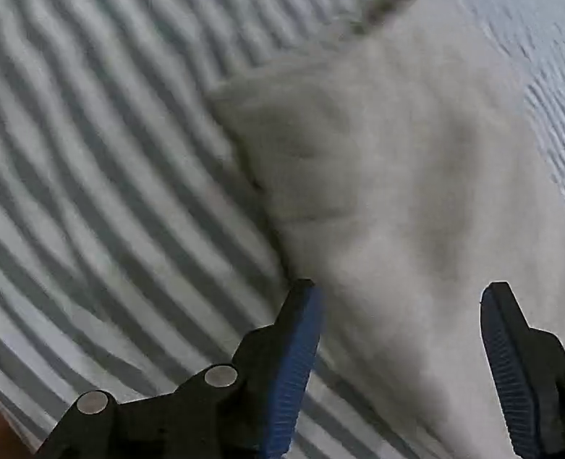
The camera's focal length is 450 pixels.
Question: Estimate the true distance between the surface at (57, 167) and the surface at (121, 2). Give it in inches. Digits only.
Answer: 3.0

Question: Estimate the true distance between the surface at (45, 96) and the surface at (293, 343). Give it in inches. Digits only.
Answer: 5.2

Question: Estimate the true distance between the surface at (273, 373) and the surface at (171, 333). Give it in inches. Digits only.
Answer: 3.5

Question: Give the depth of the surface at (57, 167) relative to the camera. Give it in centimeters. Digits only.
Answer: 15.1

